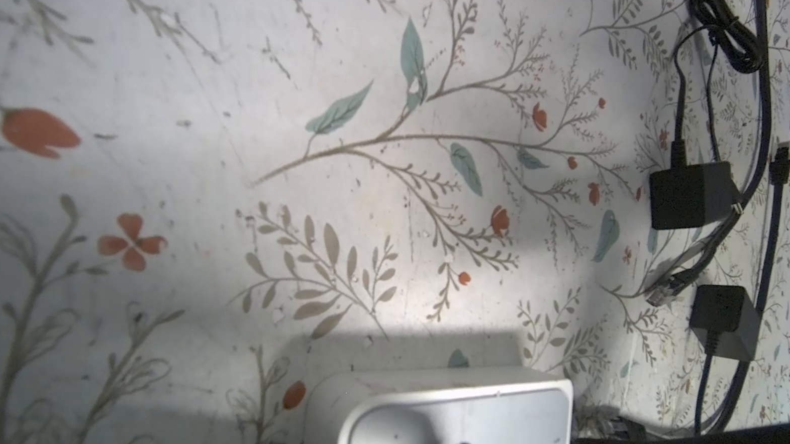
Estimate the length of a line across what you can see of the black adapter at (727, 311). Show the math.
Real size ~ 5.2 cm
Endpoints: (719, 356), (732, 285)
Apparent size = sqrt((732 - 719)**2 + (356 - 285)**2) = 72 px
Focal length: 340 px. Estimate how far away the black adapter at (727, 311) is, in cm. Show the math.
Distance = focal length * real size / apparent size = 340 * 5.2 / 72 = 24.6 cm
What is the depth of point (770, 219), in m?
0.366
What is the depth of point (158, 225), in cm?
8.2
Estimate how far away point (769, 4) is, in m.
0.347
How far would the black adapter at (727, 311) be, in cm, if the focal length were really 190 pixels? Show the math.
Distance = focal length * real size / apparent size = 190 * 5.2 / 72 = 13.7 cm
